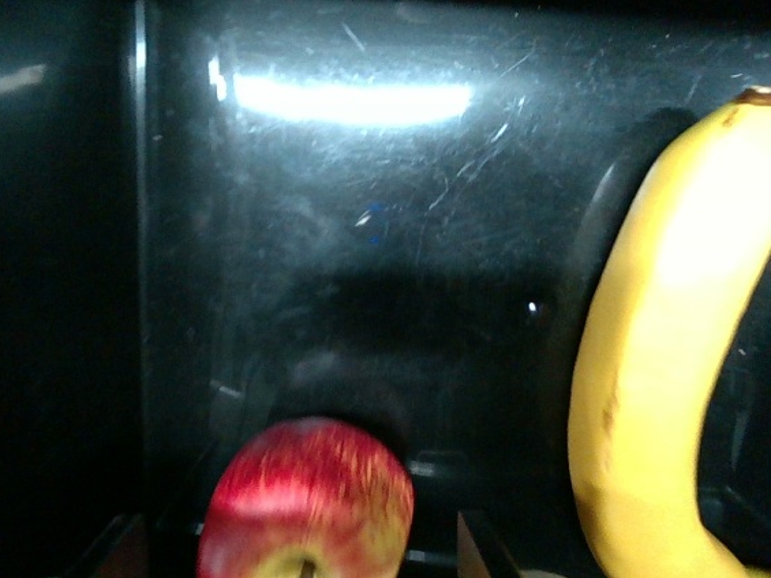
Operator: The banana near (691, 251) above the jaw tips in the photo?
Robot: yes
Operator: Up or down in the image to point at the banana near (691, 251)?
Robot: up
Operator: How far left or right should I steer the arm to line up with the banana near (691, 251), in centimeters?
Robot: 11.2 right
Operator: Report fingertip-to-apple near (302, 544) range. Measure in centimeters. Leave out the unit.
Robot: 1.2
